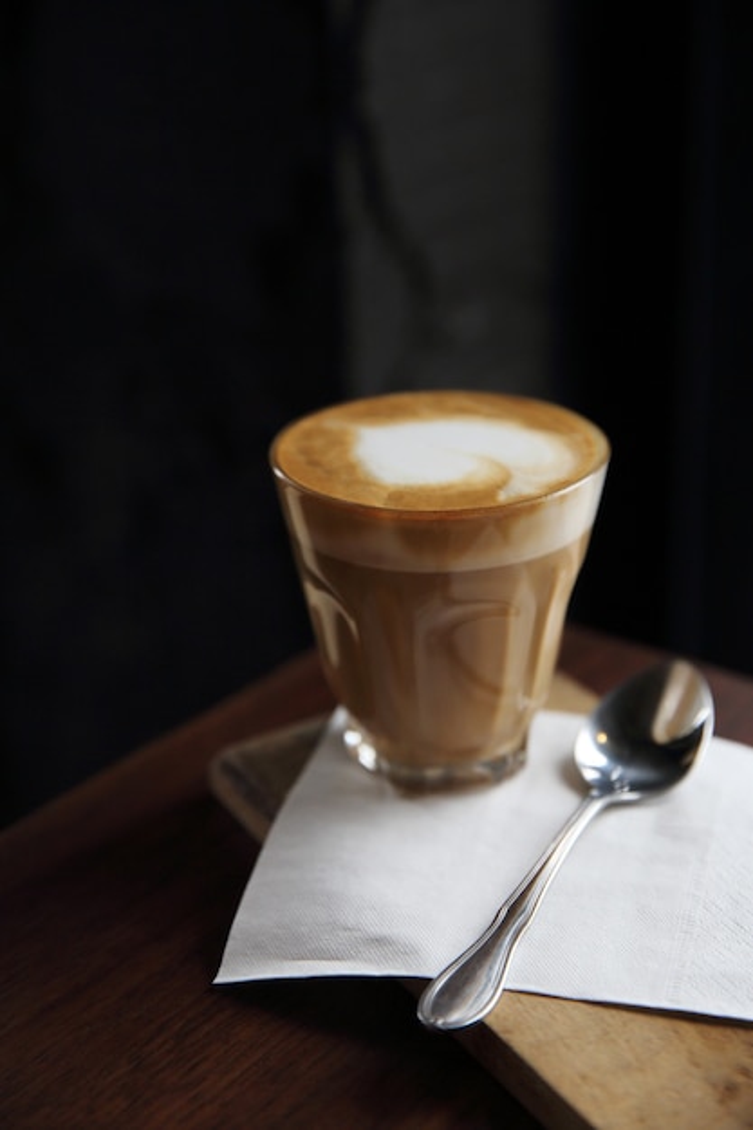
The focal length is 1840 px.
Along the camera's viewing axis, pixel (15, 876) is 18 in out.
The range from the camera to pixel (638, 795) is 18 in.
The distance of the glass of coffee at pixel (441, 569) from the metal spoon at pixel (611, 773) is about 3 in.
